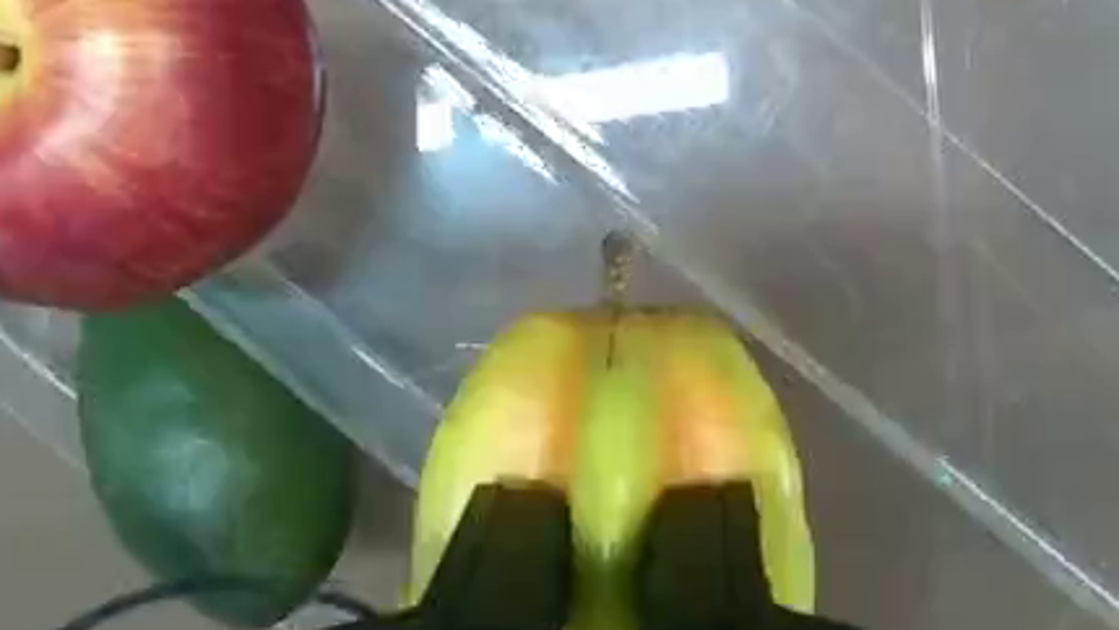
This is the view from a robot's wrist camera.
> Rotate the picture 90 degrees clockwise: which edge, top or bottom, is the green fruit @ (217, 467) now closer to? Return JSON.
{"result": "top"}
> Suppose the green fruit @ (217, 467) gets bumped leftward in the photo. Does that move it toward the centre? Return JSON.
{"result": "no"}
